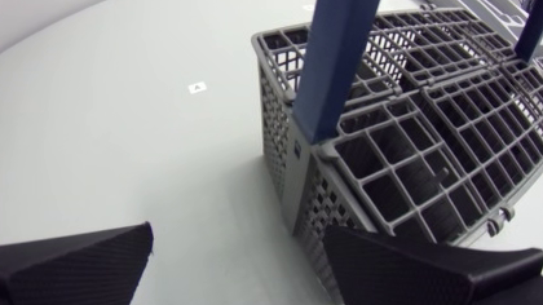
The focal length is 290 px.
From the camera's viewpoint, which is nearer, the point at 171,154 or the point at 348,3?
the point at 348,3

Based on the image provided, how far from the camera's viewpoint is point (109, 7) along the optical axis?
0.445m

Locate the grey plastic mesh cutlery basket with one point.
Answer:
[419, 141]

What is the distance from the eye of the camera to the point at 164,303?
0.182m

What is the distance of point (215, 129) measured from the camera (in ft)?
0.895

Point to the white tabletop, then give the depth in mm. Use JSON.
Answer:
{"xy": [97, 116], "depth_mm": 284}

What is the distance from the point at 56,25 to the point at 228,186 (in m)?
0.522

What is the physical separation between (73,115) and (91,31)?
209 mm

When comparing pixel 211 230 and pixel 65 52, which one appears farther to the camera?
pixel 65 52

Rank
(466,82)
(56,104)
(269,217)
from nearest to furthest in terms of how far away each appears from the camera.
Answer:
(466,82) < (269,217) < (56,104)

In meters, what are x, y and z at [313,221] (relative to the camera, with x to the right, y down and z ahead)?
(0.024, 0.039, 0.161)

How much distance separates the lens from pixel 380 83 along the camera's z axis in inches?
5.56

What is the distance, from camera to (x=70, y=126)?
0.277 m

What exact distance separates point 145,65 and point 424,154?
0.330m

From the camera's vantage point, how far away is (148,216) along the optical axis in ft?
0.724

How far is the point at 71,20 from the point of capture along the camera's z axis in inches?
17.06

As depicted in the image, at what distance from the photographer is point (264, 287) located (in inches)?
7.59

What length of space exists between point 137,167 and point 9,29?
52.9 centimetres

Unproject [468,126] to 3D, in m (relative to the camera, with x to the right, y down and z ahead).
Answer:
(0.103, -0.014, 0.127)
